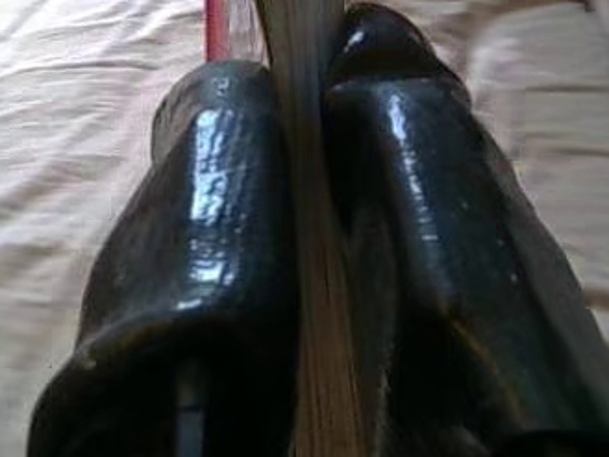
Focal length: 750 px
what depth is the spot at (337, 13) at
About 9.4 centimeters from the camera.

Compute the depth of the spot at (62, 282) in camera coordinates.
The depth is 47.2 centimeters.

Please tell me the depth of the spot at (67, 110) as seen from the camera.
The spot at (67, 110) sits about 61.6 centimeters away.

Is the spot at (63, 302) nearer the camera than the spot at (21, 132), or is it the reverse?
The closer one is the spot at (63, 302).

